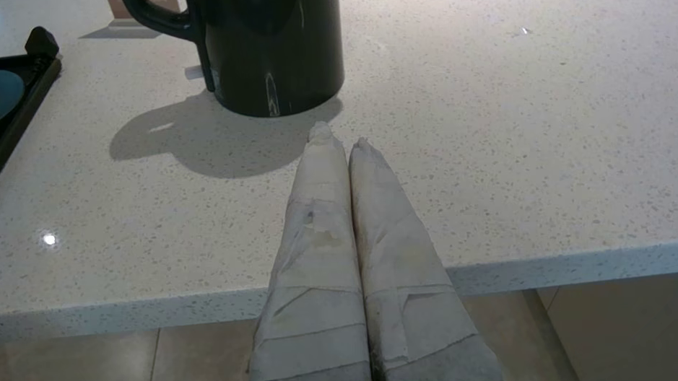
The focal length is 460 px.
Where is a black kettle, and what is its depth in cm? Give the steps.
Pixel: (268, 14)
Edges: (138, 22), (340, 22)
Size in pixels = 340 - 138 = 202 px
Physical size ~ 18.1 cm
Distance from the camera = focal length * physical size / size in pixels = 460 * 18.1 / 202 = 41.2 cm
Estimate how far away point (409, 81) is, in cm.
46.9
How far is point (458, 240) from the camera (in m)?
0.328
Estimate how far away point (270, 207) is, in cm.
36.3
